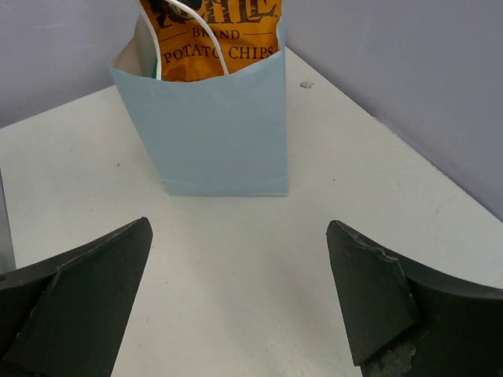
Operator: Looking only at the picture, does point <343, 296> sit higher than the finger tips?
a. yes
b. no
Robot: b
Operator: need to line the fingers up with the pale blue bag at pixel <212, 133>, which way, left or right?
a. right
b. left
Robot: b
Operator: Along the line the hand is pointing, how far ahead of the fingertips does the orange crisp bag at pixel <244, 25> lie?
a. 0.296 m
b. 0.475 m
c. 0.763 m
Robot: a
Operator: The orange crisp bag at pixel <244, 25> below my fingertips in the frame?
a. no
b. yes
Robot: a
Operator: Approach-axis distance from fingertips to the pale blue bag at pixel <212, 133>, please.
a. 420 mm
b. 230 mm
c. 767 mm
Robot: b
